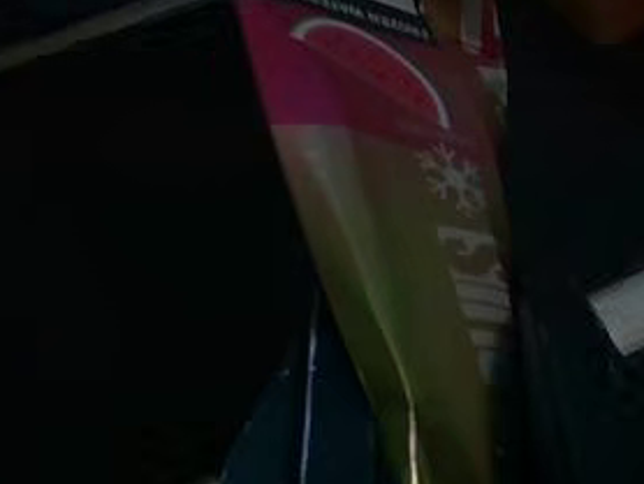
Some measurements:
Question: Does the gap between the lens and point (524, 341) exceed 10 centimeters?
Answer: Nope.

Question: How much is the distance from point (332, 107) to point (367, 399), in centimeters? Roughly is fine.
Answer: Approximately 3 centimeters.

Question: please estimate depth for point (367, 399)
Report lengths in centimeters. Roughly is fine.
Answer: Approximately 8 centimeters.

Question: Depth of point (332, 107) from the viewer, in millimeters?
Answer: Approximately 88 millimeters.

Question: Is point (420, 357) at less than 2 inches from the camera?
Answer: Nope.

